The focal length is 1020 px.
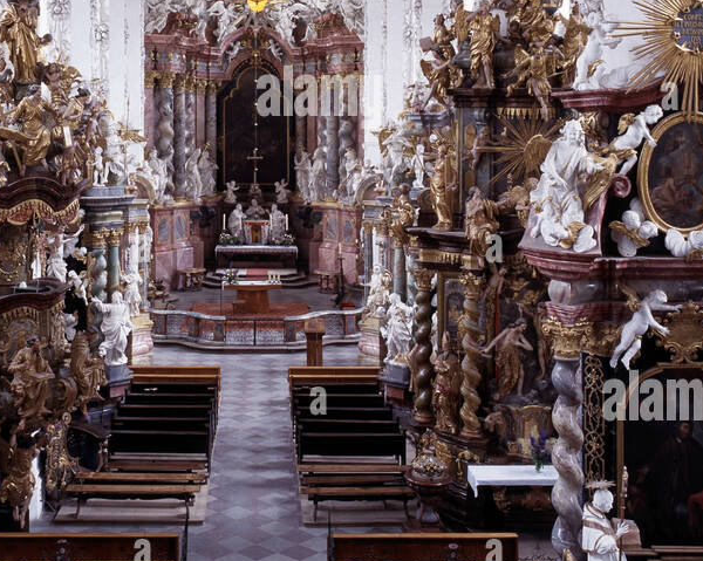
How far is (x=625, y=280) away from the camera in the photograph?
342 inches

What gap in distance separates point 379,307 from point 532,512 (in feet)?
36.6

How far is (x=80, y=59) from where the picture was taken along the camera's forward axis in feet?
75.1

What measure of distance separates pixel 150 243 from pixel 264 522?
1886 centimetres

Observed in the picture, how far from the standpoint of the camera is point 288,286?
35.4 m

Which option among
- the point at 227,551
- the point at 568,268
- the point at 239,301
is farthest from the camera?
the point at 239,301

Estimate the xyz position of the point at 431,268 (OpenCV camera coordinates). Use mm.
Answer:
(1106, -182, 14304)

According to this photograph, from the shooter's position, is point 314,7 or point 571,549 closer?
point 571,549

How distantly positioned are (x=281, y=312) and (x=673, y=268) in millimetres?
20121

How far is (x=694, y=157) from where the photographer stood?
28.2 feet

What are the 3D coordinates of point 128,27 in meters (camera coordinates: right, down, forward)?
(-7.25, -8.19, 32.30)

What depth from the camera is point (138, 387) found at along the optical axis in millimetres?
18158

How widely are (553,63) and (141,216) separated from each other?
13.4 m

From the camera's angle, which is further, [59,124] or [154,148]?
[154,148]

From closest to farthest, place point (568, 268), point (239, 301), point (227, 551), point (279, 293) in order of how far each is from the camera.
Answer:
point (568, 268)
point (227, 551)
point (239, 301)
point (279, 293)

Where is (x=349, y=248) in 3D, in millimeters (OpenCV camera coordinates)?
(-69, -1083, 33991)

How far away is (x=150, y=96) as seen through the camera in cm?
3674

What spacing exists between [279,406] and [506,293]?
7.55 metres

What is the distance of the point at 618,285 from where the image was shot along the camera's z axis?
871cm

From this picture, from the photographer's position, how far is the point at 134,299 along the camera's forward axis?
79.8 feet

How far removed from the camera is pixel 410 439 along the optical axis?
16.2 meters

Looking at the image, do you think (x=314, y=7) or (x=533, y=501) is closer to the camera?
(x=533, y=501)

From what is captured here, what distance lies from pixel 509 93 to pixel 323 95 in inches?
965
